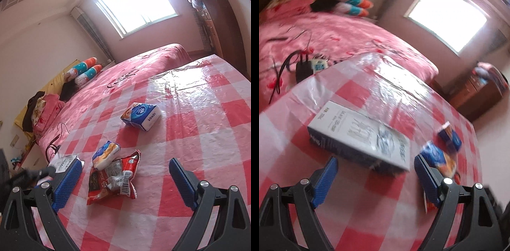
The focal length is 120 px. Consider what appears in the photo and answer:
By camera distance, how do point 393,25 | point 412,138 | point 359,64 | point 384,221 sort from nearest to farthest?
1. point 384,221
2. point 412,138
3. point 359,64
4. point 393,25

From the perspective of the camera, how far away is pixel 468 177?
10.30 inches

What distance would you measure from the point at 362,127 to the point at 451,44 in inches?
107.58

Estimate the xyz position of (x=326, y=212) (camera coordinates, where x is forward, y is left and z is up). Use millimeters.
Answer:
(95, 63, -99)

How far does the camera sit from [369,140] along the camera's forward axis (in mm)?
135

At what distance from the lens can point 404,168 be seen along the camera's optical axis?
5.37 inches

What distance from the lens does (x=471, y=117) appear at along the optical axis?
4.180 feet

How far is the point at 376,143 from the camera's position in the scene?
137mm

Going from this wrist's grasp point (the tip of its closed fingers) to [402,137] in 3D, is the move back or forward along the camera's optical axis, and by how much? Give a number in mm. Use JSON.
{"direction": "forward", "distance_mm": 39}

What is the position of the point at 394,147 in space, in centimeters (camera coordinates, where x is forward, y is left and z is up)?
(14.8, -1.3, -2.8)

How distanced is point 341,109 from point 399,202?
153 millimetres

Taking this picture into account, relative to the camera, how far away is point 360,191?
129 mm

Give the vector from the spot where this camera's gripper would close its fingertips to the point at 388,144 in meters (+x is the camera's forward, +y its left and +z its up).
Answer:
(0.017, -0.014, 0.013)

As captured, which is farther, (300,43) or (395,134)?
(300,43)

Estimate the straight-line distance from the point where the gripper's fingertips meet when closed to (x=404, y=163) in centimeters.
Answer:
3.8

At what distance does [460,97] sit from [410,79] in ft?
5.095

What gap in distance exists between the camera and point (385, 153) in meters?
0.134

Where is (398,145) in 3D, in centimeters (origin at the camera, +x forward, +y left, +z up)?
(15.4, -1.8, -2.7)

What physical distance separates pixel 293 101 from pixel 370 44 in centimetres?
70.7

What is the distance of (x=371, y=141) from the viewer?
0.444 feet

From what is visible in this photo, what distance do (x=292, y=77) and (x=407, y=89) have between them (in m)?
0.350

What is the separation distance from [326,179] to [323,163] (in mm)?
51

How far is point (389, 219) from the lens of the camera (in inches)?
4.80

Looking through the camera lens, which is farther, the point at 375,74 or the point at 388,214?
the point at 375,74

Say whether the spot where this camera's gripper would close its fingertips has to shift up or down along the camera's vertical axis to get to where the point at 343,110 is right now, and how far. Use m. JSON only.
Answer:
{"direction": "up", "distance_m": 0.055}

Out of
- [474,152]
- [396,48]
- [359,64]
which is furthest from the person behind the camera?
[396,48]

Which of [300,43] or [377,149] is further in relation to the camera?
[300,43]
